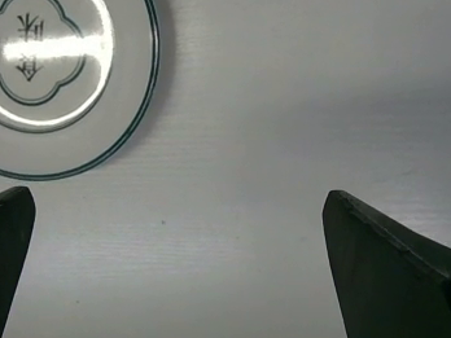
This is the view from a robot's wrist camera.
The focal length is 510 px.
**Are my fingertips within 0.3 metres of the plate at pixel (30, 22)?**
yep

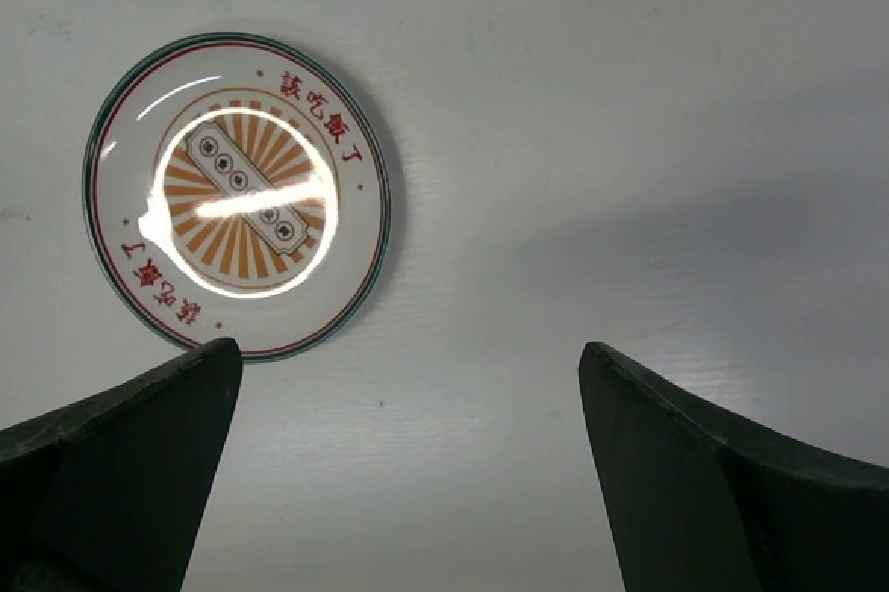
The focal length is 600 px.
**Are my fingertips within 0.1 metres of the cream plate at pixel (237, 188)?**
nope

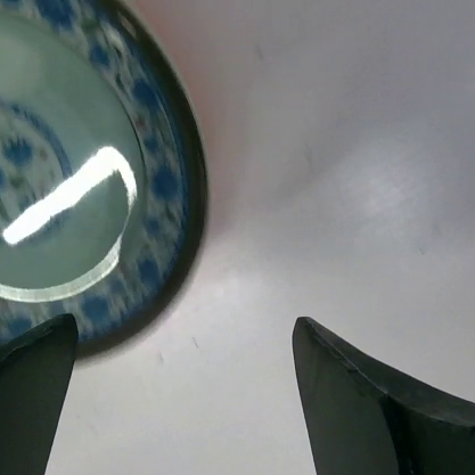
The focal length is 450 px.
**Are my fingertips within 0.04 metres of the plate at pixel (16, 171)?**
nope

